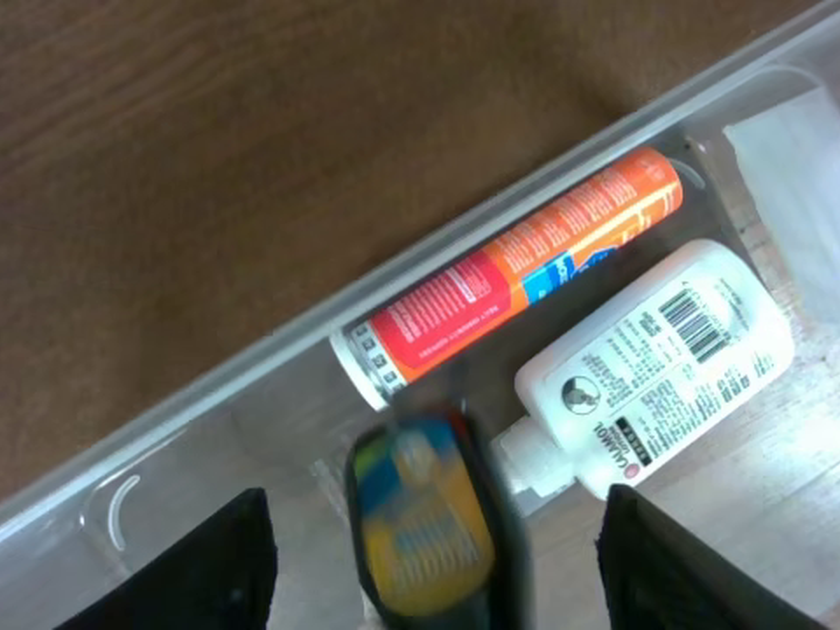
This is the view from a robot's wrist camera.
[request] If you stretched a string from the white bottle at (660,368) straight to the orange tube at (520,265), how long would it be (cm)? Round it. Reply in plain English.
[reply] From the white bottle at (660,368) to the orange tube at (520,265) it is 6 centimetres.
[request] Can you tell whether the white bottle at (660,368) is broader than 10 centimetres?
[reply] no
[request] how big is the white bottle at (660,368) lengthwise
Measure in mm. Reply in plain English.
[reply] Taking its longest dimension, the white bottle at (660,368) measures about 119 millimetres.
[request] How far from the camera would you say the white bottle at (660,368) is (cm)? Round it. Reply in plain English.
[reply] The camera is separated from the white bottle at (660,368) by 21 centimetres.
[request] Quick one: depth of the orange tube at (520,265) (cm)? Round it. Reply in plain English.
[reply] The estimated depth of the orange tube at (520,265) from the camera is 20 centimetres.
